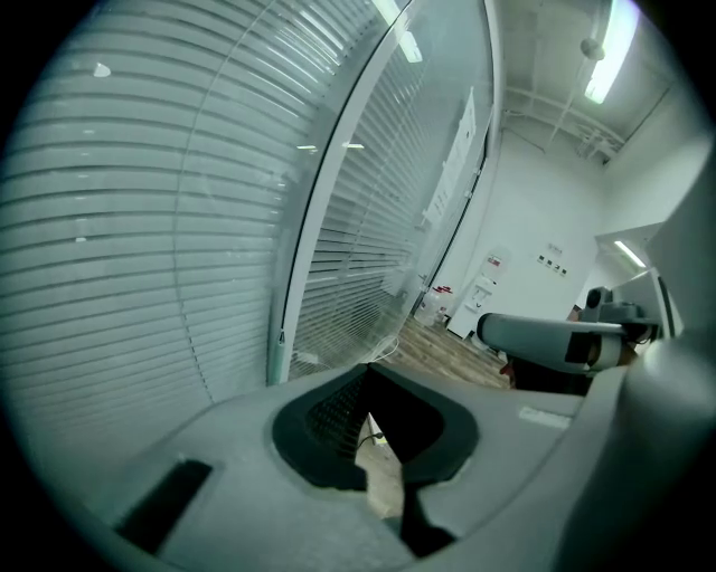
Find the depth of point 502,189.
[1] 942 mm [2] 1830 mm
2
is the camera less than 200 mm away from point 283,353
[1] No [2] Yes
1
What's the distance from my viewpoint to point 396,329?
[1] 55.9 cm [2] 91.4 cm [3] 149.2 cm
3
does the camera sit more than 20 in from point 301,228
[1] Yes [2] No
2
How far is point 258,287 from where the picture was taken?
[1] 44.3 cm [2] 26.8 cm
2
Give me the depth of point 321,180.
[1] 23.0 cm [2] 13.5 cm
1
